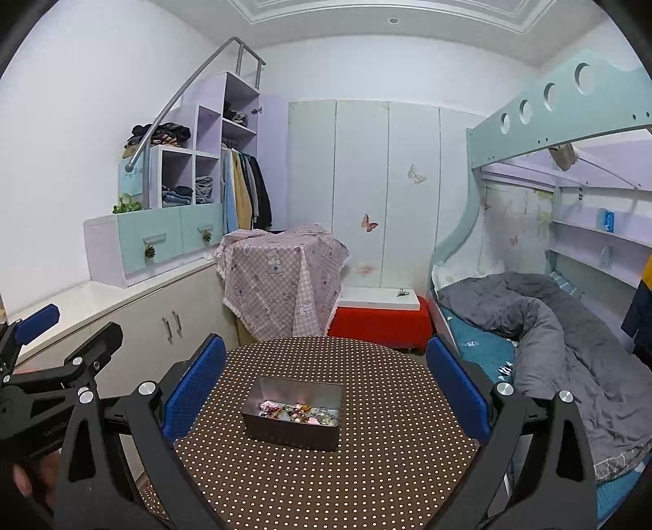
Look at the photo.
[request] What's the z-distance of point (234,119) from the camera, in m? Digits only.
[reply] 1.5
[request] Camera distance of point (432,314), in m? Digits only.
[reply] 1.6
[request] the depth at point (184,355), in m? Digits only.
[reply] 1.0
